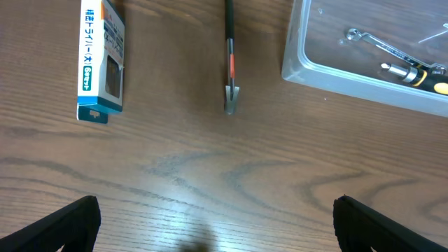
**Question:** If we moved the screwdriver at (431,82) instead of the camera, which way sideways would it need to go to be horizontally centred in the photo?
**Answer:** left

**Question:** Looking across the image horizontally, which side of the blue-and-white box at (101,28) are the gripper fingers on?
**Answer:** right

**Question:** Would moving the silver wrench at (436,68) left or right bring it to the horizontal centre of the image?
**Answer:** left

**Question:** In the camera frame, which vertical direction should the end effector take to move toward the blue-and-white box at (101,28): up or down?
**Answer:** up

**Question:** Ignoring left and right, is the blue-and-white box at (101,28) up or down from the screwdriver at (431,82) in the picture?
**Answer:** up

